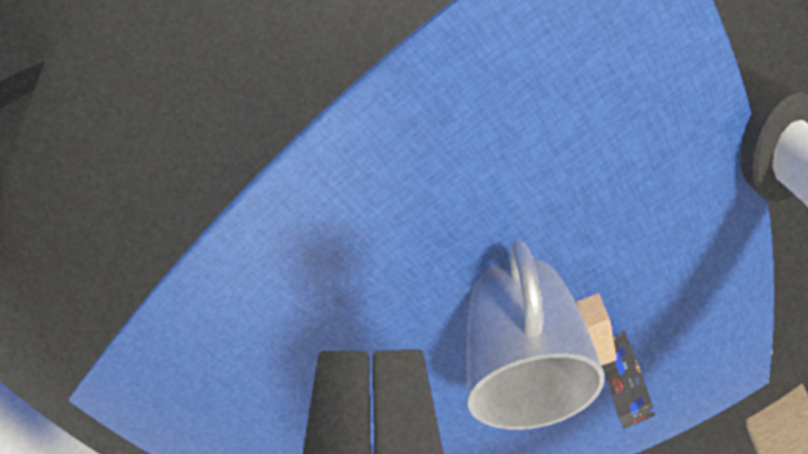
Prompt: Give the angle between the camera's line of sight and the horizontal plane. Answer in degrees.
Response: 56

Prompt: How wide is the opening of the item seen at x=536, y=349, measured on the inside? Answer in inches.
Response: 3.2

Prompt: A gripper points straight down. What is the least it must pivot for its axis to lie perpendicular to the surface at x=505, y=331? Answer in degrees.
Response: 88

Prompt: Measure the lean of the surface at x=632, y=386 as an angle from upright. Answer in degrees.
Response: 0

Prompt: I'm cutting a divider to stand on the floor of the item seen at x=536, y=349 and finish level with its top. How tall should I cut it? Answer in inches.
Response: 3.5

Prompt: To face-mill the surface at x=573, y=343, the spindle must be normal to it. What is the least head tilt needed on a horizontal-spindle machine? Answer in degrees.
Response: 1

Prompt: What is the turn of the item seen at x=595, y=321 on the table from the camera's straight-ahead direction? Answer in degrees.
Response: 32

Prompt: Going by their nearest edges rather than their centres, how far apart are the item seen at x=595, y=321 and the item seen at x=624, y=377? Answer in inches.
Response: 0.3

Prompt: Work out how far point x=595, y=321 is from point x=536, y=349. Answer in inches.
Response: 4.2

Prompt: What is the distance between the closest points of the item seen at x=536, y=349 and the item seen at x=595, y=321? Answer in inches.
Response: 0.5

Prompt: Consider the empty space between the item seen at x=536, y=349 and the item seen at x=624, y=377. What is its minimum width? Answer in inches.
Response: 2.7

